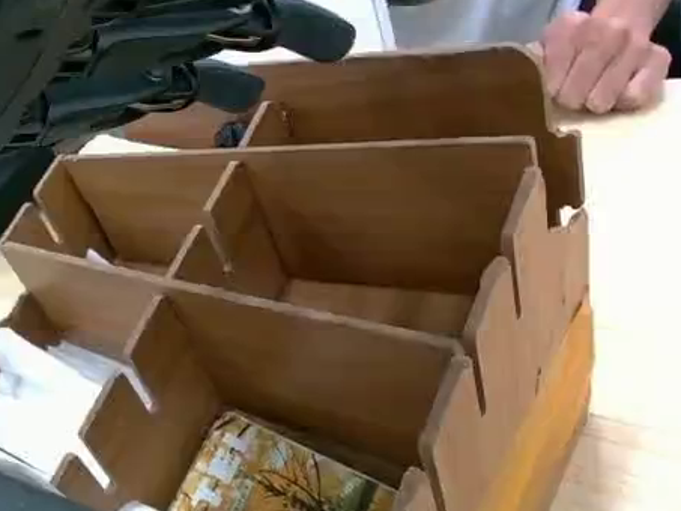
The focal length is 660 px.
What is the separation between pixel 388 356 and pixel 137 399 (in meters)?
0.083

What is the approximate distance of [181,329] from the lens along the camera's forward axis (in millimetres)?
202

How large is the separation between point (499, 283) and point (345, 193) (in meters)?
0.070

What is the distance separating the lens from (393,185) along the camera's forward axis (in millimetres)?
190

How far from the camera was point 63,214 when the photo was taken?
273mm

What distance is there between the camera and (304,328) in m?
0.166

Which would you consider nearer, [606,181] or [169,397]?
[169,397]

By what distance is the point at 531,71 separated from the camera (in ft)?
0.569

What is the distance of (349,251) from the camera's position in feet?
0.706

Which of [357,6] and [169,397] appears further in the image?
[357,6]

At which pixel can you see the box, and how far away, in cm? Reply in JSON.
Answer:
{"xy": [477, 371], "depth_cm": 14.4}

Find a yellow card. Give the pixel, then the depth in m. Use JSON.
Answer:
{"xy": [272, 493], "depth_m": 0.184}

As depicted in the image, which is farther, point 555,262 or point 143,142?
point 143,142

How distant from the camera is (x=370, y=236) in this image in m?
0.207

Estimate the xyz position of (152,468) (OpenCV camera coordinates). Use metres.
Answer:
(-0.058, 0.066, 0.198)

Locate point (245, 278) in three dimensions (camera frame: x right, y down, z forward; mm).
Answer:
(-32, 8, 222)

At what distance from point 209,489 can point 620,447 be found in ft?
0.473

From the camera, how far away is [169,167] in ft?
0.774

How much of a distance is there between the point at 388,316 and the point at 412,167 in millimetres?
49
